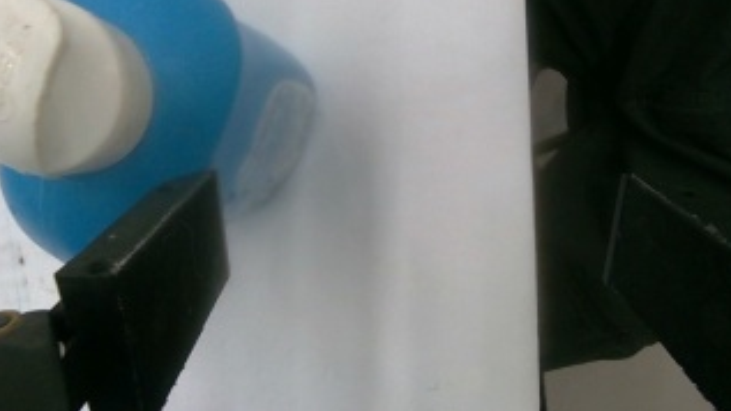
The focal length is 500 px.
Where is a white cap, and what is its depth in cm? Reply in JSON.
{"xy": [49, 75], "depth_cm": 8.2}
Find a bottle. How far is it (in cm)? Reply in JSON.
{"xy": [121, 91], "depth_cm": 9.3}
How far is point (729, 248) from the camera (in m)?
0.070
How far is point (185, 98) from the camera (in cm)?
11.2
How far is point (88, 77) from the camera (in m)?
0.087
